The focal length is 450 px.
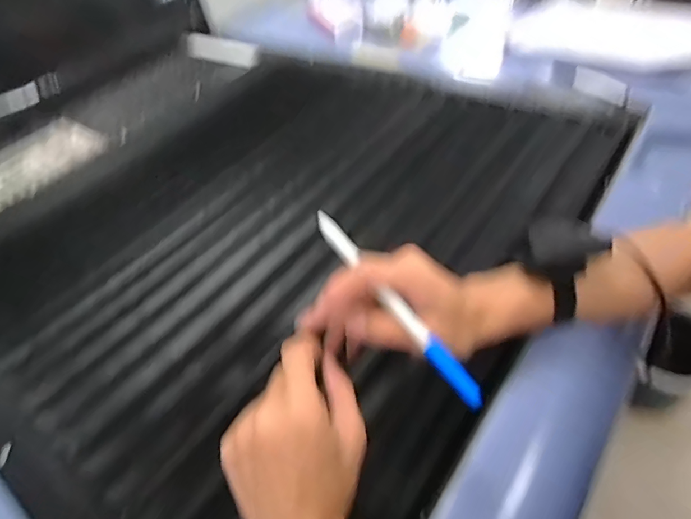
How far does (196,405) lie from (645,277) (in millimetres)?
419

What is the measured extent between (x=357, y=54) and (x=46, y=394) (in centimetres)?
77.7

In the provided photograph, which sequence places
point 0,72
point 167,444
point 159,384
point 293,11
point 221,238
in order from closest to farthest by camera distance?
point 167,444 → point 159,384 → point 221,238 → point 293,11 → point 0,72

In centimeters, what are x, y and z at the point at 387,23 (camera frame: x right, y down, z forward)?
(9.1, -50.8, 96.9)

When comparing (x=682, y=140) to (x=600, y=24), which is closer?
(x=682, y=140)

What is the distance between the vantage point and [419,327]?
1.013 ft

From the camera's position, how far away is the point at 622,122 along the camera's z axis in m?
0.62

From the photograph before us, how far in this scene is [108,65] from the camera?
956 mm

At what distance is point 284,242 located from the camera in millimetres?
553

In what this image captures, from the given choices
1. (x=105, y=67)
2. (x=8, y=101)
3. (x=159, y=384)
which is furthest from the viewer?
(x=105, y=67)

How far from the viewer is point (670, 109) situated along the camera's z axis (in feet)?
2.02

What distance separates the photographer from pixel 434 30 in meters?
0.95

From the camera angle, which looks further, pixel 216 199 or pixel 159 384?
pixel 216 199

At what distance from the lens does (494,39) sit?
965mm

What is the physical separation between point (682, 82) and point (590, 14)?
0.32m

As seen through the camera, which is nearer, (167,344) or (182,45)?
(167,344)

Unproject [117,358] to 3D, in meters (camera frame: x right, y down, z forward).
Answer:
(-0.239, 0.104, 0.472)

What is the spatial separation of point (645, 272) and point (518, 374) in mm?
139

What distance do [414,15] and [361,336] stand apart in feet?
2.85

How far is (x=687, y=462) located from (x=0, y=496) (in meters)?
1.19

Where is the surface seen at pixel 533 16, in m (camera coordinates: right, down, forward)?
(0.393, -0.506, 0.940)

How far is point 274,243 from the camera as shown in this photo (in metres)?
0.56

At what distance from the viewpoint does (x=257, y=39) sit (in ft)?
3.60
